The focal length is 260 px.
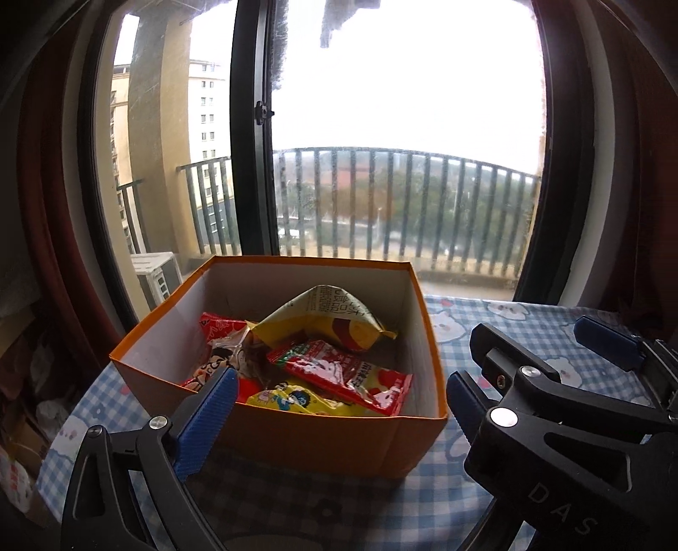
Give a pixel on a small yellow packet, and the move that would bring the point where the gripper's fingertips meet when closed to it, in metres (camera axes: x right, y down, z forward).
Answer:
(296, 399), offset (-0.036, 0.048, 0.065)

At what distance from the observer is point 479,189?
52.4 cm

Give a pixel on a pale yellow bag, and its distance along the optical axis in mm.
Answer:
(326, 318), 262 mm

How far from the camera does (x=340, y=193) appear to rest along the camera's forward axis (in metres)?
0.586

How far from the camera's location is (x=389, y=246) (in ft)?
2.105

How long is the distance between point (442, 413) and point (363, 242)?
542 millimetres

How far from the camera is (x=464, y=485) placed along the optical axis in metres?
0.176

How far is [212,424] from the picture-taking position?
8.0 centimetres

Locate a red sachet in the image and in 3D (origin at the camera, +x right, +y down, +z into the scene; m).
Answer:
(343, 375), at (0.001, 0.069, 0.218)

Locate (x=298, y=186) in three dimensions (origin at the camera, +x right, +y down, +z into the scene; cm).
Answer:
(-10.6, -26.4, 58.6)

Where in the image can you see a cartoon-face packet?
[224, 360]

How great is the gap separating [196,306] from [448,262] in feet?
1.914

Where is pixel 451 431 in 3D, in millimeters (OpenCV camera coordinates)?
(115, 144, 231)

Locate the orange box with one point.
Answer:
(296,441)

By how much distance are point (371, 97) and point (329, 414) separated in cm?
59.7

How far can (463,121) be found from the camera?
17.59 inches

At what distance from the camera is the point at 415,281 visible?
0.923 ft

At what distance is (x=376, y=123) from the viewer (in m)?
0.486

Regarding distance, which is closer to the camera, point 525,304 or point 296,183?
point 525,304

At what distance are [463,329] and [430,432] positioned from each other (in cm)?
27.3

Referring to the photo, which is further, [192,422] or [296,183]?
[296,183]

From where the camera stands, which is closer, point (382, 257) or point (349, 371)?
point (349, 371)
